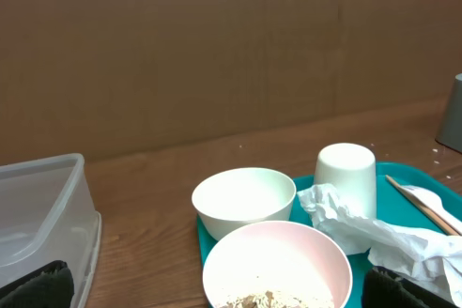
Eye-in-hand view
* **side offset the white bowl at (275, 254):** 2.1 in to the right
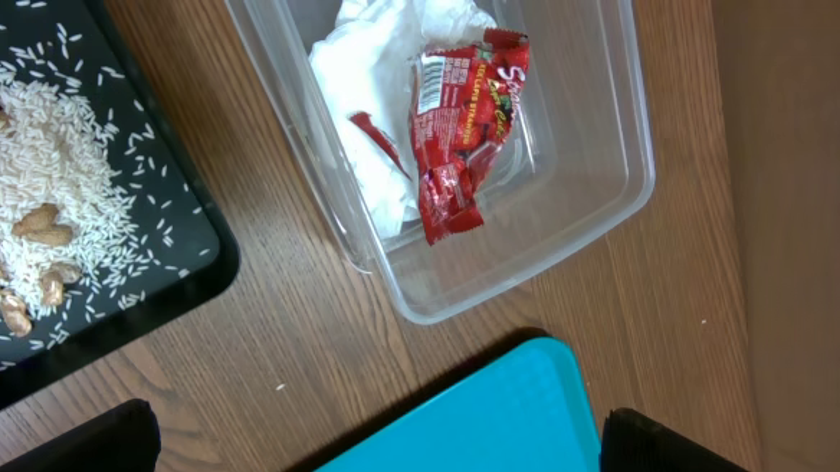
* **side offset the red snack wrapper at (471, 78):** 2.0 in to the right
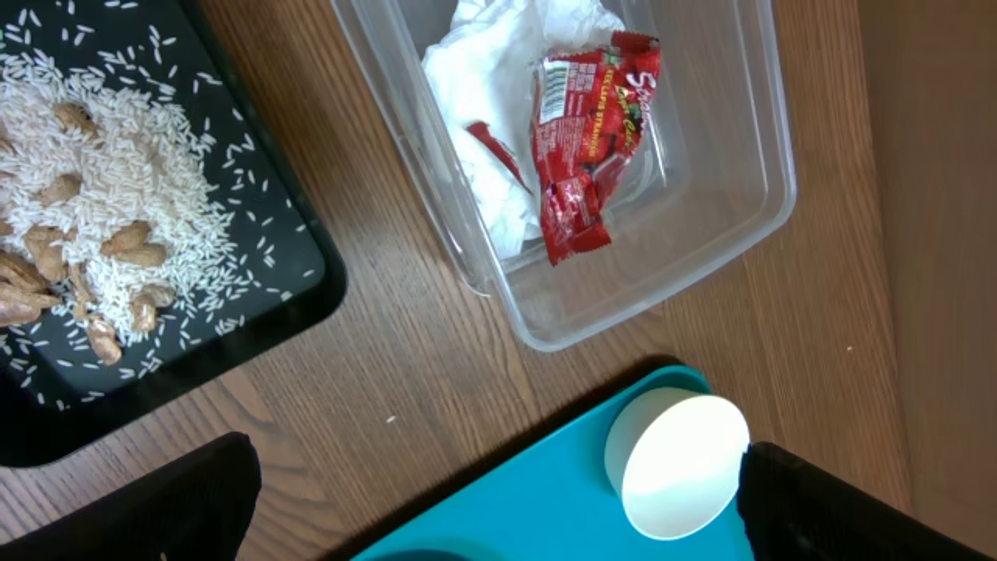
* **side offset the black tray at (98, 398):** 8.7 in to the left
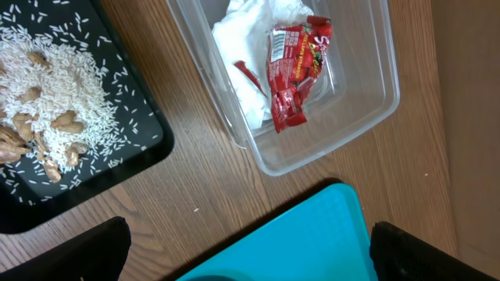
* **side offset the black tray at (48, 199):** 8.7 in to the left
